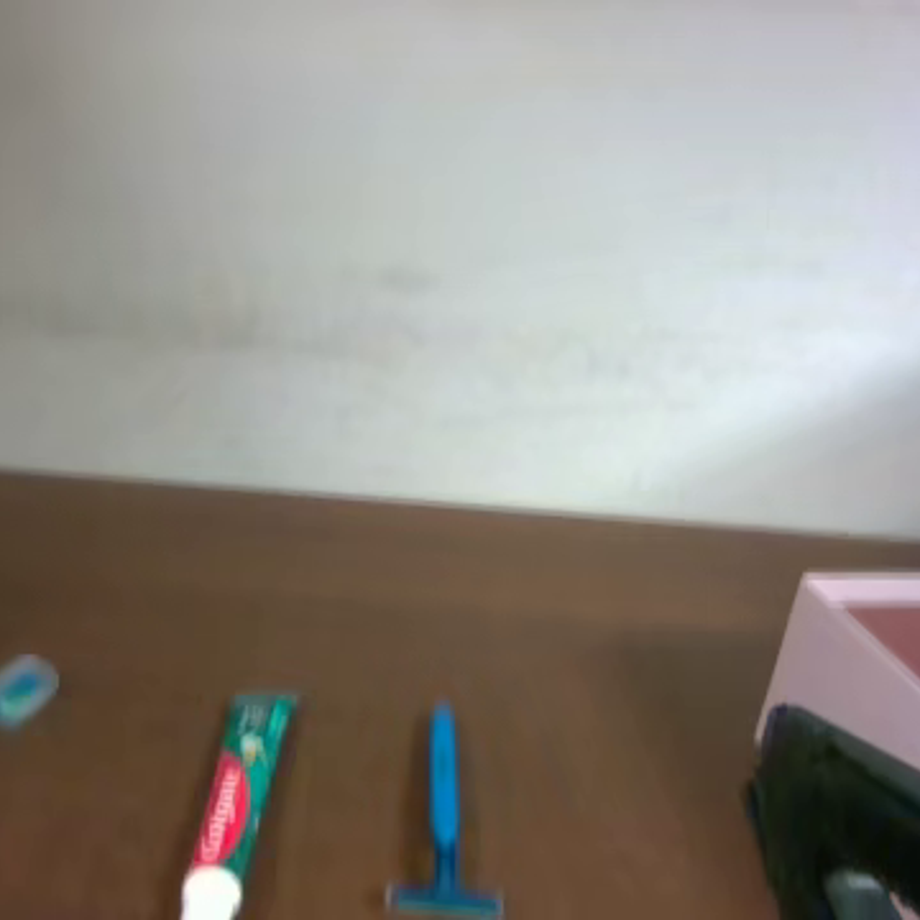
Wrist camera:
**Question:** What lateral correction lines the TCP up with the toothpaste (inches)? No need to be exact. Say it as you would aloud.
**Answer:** two inches left

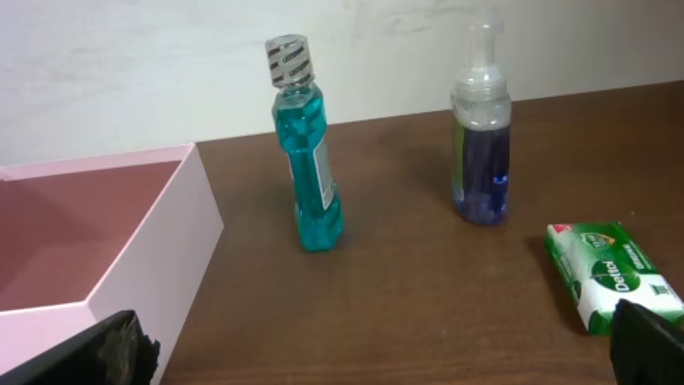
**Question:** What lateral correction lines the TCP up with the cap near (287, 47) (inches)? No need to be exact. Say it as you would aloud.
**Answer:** two inches left

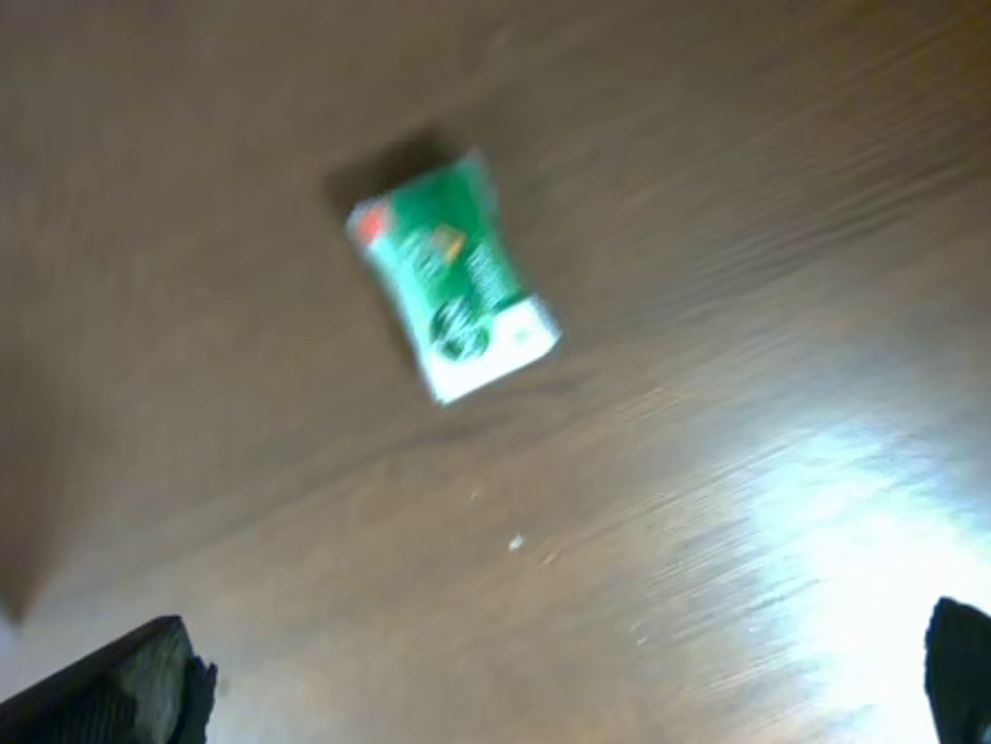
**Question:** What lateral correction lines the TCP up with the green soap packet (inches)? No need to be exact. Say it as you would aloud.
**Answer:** one inch left

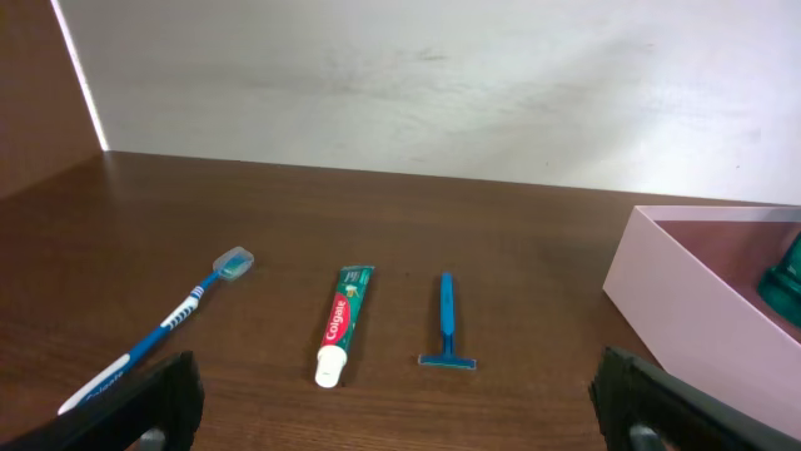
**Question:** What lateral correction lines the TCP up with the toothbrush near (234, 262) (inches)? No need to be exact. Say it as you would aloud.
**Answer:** six inches left

